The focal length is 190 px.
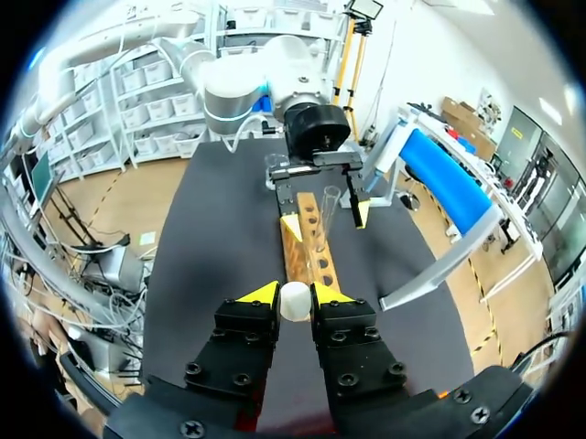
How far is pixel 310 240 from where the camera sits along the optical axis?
325 mm

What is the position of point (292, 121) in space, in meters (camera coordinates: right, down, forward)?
(-0.006, -0.123, 0.239)

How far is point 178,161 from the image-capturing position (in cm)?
189.3

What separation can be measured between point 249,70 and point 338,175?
43.6cm

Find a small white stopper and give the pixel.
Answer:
(295,304)

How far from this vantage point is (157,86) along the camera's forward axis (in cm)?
117.4

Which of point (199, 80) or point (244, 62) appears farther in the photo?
point (199, 80)

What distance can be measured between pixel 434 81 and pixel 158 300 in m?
3.606

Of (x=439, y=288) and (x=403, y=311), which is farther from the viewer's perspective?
(x=439, y=288)

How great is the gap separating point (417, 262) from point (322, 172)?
1.304ft

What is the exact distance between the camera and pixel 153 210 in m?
1.375

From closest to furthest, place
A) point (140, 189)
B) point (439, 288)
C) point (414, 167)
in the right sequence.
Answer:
point (414, 167), point (439, 288), point (140, 189)

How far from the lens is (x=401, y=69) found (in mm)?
1789

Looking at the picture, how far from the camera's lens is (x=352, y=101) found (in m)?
1.727

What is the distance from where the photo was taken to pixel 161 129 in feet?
5.616

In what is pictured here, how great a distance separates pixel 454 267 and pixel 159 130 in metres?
2.635

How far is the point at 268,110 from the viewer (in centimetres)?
161.0

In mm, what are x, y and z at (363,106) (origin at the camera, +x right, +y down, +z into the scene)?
(902, -1436, 2206)
